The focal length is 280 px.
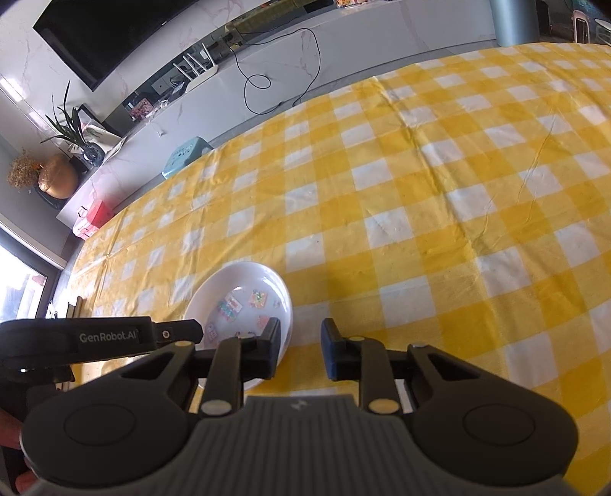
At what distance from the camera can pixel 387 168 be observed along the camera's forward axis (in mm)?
211

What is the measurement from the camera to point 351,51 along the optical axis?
3.324 feet

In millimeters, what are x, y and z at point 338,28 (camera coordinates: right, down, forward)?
(160, -974, 921)

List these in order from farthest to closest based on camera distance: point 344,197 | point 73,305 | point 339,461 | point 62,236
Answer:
point 62,236
point 73,305
point 344,197
point 339,461

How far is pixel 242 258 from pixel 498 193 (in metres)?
0.20

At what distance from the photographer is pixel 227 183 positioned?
30.3 centimetres

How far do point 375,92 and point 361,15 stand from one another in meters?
1.04

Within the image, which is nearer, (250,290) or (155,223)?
(250,290)

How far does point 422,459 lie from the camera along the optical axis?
0.04m

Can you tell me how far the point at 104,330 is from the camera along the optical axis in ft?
0.33

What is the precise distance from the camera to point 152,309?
25.5 centimetres

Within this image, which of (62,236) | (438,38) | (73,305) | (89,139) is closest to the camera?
(73,305)

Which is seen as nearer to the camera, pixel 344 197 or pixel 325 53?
pixel 344 197

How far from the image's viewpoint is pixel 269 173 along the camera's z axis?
0.900 ft

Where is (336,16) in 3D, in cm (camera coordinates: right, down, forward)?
(15.2, -103.7, 90.2)

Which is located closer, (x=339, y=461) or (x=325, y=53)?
(x=339, y=461)

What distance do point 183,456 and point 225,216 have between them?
0.25 m

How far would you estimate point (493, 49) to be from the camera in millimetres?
234

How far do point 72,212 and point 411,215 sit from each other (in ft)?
7.48

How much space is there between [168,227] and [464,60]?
41.8 cm

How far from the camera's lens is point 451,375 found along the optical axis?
7.0cm

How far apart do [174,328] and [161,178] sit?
151.2cm

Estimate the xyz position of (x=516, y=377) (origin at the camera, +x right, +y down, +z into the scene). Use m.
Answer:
(0.109, 0.061, 0.104)
